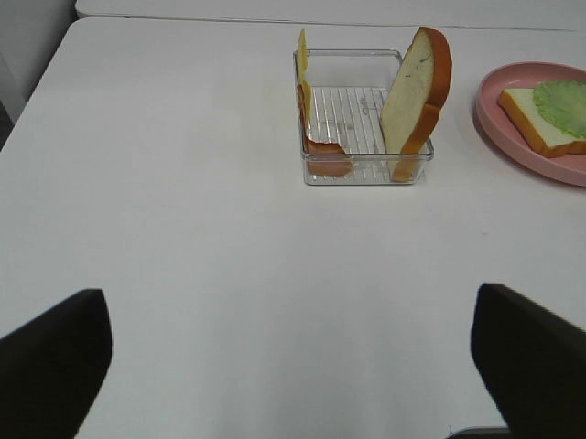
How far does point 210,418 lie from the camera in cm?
32.2

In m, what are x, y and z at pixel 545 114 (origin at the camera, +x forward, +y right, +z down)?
(0.531, 0.296, -0.099)

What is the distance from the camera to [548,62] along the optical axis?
0.597 meters

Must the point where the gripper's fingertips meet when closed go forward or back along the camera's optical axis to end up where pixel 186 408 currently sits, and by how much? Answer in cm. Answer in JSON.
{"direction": "forward", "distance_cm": 20.6}

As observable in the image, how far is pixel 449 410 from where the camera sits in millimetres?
336

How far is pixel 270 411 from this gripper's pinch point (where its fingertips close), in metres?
0.240

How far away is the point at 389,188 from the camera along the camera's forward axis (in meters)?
0.481

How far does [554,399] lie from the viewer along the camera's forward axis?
89 mm

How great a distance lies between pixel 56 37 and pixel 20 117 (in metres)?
0.191

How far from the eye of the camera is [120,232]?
42.4 cm

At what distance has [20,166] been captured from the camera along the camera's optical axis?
47.1cm

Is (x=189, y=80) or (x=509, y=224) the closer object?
(x=509, y=224)

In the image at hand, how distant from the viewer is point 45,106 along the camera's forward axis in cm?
53.5

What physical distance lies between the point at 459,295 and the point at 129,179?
1.110 feet

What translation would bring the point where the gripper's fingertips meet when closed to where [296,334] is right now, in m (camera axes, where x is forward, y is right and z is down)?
(0.247, 0.004, 0.078)

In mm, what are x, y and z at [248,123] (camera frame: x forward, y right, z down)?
(538, -51, -91)

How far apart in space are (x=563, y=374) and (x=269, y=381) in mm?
284

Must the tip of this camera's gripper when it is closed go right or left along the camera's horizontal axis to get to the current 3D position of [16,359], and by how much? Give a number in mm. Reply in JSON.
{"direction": "left", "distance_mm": 50}

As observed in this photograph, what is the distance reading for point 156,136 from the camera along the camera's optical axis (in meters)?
0.513

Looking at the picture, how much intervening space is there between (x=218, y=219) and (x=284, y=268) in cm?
8.5

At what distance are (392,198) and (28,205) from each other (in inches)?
14.18

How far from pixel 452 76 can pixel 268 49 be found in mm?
257

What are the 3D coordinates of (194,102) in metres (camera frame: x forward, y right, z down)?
(0.555, -0.119, -0.118)

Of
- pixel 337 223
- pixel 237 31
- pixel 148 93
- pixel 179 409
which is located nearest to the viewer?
pixel 179 409

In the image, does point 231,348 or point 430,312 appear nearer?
point 231,348

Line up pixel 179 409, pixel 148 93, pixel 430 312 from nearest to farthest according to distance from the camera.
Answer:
1. pixel 179 409
2. pixel 430 312
3. pixel 148 93

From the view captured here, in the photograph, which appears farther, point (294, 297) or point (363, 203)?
point (363, 203)
